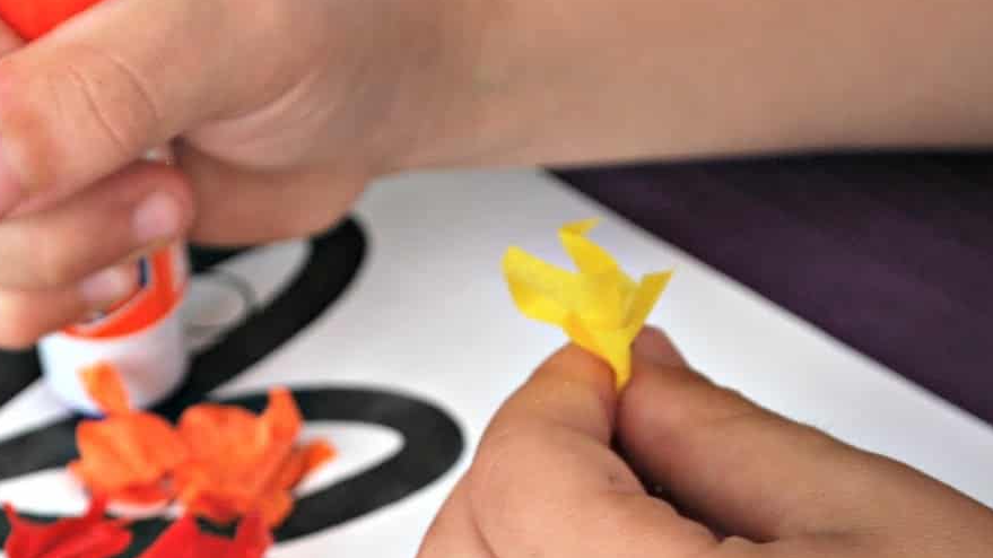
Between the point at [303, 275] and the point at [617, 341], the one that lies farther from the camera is the point at [303, 275].
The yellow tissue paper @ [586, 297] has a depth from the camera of 445 mm.
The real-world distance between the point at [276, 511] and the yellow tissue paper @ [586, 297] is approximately 77 mm.
